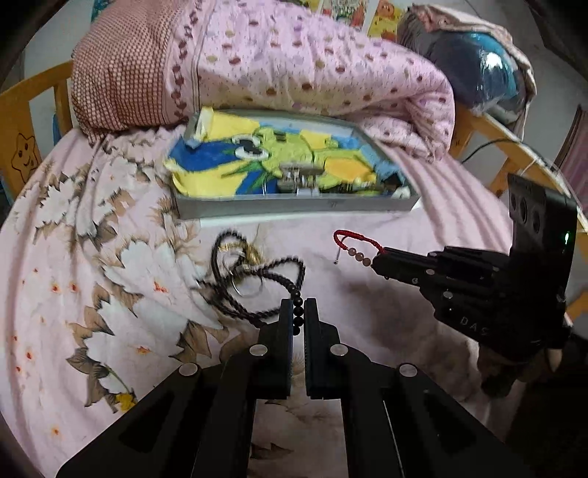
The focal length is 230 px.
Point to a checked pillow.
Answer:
(121, 77)

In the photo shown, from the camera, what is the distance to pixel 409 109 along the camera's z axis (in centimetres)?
43.9

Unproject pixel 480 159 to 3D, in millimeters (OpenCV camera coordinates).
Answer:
(523, -250, 441)

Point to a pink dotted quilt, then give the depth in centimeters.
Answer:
(312, 66), 30.0 centimeters

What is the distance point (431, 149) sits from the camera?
45.6 cm

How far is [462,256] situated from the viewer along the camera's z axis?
0.14 metres

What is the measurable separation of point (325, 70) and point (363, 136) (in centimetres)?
16.7

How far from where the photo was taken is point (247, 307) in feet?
0.59

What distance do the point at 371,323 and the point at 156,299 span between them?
195mm

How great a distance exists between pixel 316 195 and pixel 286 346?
0.19 meters

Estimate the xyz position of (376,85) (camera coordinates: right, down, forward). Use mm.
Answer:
(160, -318, 337)

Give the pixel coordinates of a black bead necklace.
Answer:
[283, 266]

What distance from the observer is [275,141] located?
368 millimetres

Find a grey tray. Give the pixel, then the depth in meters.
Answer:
(294, 206), 0.252 meters

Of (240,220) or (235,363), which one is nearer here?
(235,363)

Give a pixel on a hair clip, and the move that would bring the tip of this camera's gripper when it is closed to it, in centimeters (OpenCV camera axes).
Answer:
[297,178], offset (0.3, -11.7, 12.9)

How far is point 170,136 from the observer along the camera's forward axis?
0.33 metres

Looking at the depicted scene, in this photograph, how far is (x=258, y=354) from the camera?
0.07 m

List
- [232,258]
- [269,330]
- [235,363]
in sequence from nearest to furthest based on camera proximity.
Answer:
[235,363] → [269,330] → [232,258]

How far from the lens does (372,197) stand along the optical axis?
274mm

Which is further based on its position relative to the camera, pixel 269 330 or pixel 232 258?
pixel 232 258

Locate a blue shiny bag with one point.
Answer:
(485, 73)

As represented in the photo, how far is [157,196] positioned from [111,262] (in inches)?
3.81
